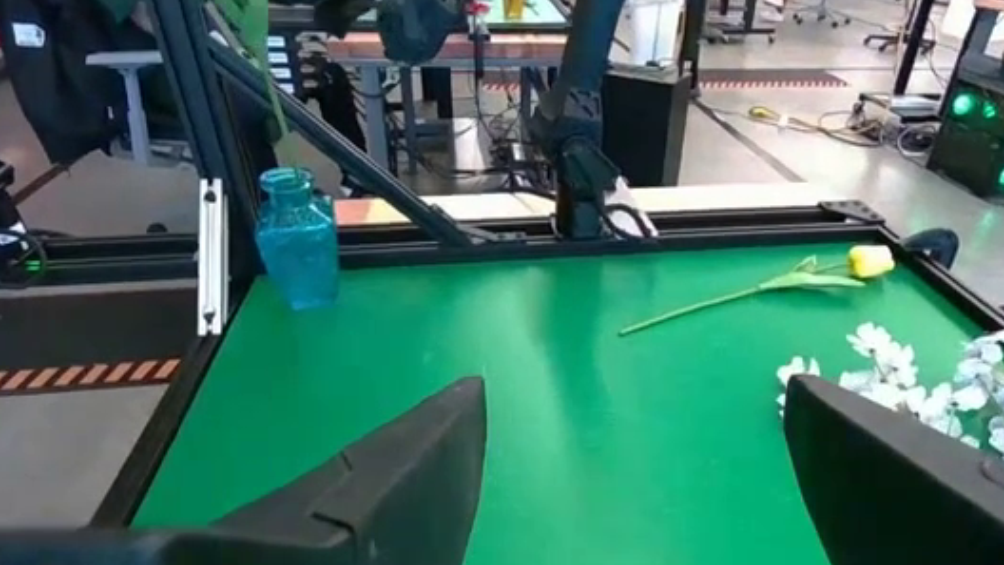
Question: If the camera pans right, will the blue-tinted vase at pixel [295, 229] drift toward the middle of the frame?
Answer: No

Question: Want the blue-tinted vase farther from the image centre? Push it from which side, right or left?
Answer: Right

